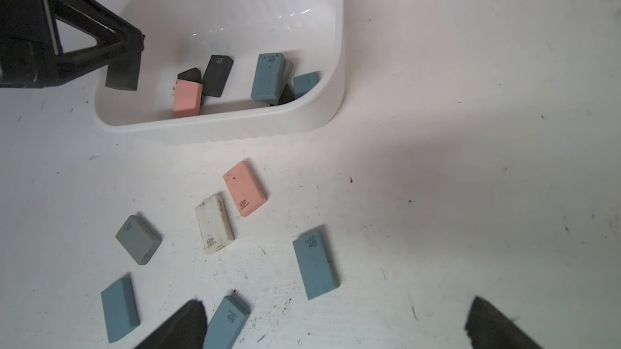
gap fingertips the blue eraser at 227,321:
7 in
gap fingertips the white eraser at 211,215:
8 in
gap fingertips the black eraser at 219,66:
11 in
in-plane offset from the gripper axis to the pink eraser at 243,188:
3 in left, 2 in down
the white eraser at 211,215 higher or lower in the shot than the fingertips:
higher
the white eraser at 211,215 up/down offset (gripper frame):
3 in down
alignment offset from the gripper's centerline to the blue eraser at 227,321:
3 in left, 5 in down
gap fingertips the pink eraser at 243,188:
7 in
